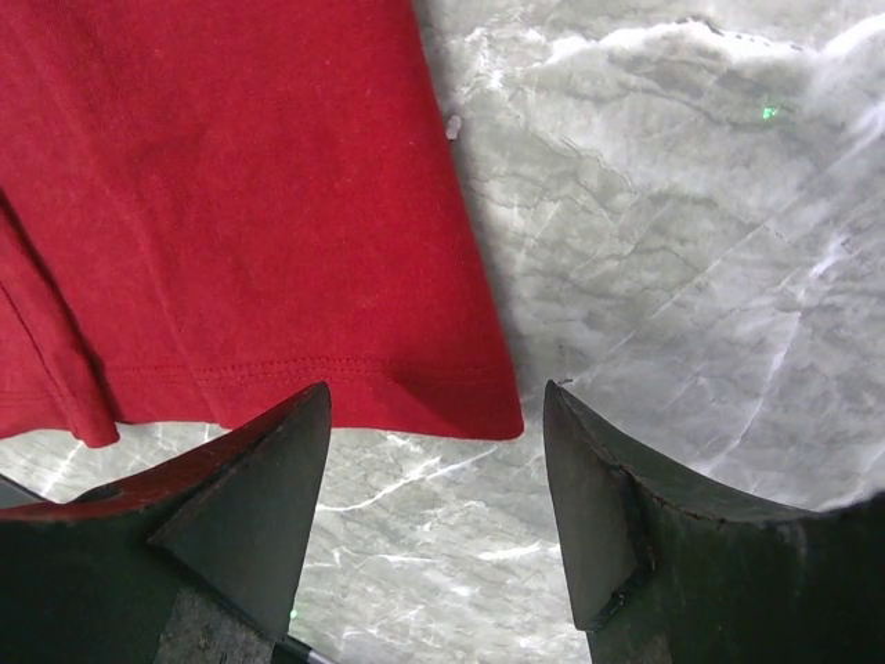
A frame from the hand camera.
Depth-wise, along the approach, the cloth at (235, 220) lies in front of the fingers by 43 mm.
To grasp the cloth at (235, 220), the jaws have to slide left.
